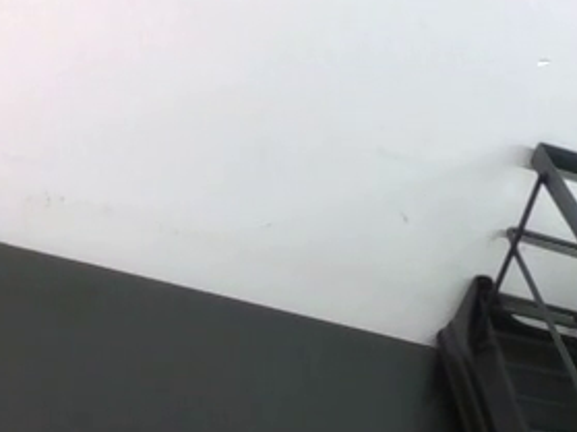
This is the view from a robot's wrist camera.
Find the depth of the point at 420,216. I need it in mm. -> around 703 millimetres
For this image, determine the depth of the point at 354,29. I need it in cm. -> around 65.0 centimetres
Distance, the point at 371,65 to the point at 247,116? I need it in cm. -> around 7.1 centimetres
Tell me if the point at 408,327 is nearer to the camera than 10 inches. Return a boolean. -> false
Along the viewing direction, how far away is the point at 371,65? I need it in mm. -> around 660 millimetres
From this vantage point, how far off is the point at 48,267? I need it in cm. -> around 66.8 centimetres
